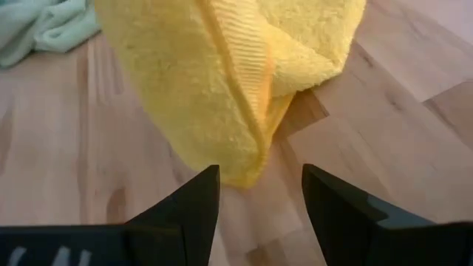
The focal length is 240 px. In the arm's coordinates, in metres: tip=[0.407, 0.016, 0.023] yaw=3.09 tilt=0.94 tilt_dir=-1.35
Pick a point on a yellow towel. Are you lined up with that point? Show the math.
Yellow towel: pixel (220, 56)
Where the gripper would land, going straight down: (277, 192)
Offset right in the image ≈ -0.008 m
Offset up in the image ≈ 0.043 m
Image right, in the arm's axes = (cos(yaw), sin(yaw)) = (cos(3.09), sin(3.09)) = (-0.999, 0.052)
Image up, in the arm's axes = (-sin(yaw), cos(yaw)) = (-0.052, -0.999)
Move = offset right × image right + offset up × image up = -0.008 × (-0.999, 0.052) + 0.043 × (-0.052, -0.999) = (0.006, -0.043) m
New position = tip + move = (0.407, 0.016) + (0.006, -0.043) = (0.413, -0.027) m
Distance to move = √(0.006² + (-0.043)²) = 0.043 m
Lined up (within 0.02 m)? 0.043 ≥ 0.02, so no
